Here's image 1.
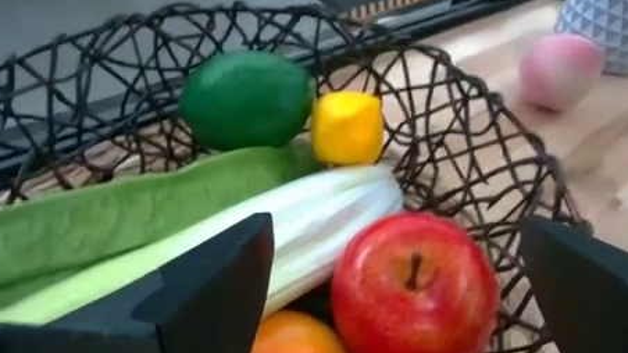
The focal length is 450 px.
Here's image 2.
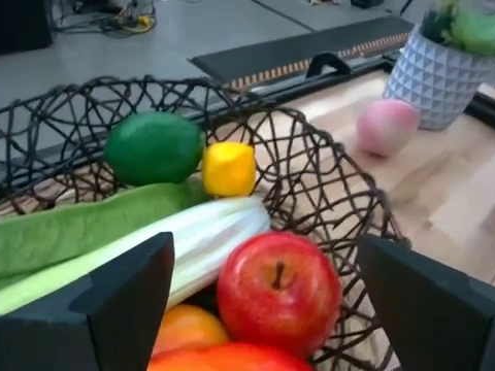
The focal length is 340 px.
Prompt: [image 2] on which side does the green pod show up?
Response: left

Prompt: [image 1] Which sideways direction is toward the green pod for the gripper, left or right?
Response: left

